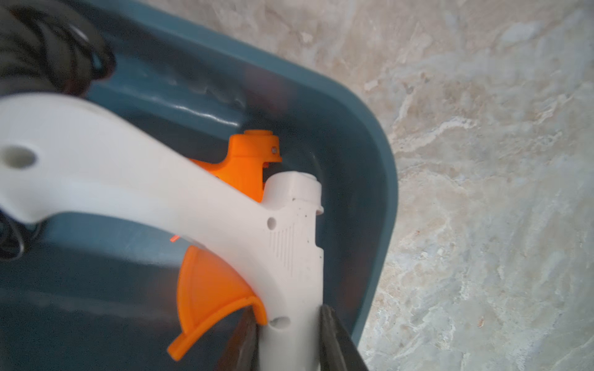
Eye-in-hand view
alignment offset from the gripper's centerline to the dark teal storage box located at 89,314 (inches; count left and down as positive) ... [5.4, 1.7]
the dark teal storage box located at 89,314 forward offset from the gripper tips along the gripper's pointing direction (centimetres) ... 3.0
